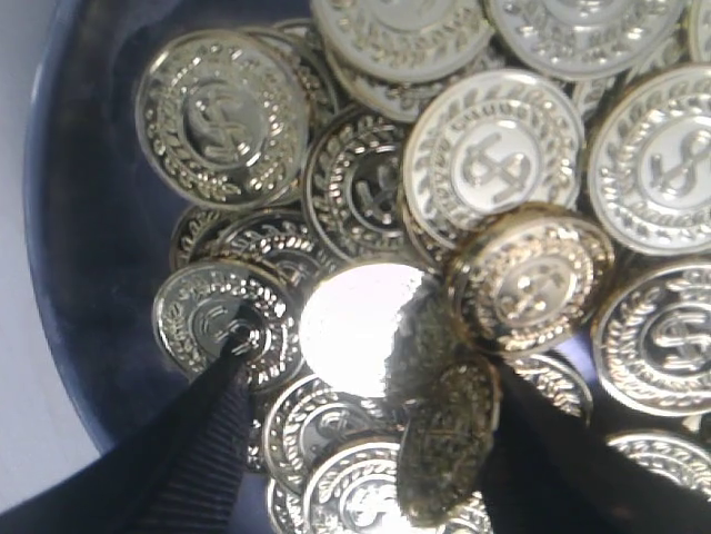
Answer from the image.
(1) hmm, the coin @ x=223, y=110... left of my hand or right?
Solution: I'd say left.
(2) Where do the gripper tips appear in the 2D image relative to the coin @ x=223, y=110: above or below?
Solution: In the 2D image, the gripper tips are below the coin @ x=223, y=110.
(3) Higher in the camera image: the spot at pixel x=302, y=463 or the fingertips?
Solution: In the camera image, the fingertips appear higher than the spot at pixel x=302, y=463.
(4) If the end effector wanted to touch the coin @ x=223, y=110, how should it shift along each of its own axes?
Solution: It's 2.6 cm left, 6.1 cm up and 0.8 cm forward in the gripper's frame.
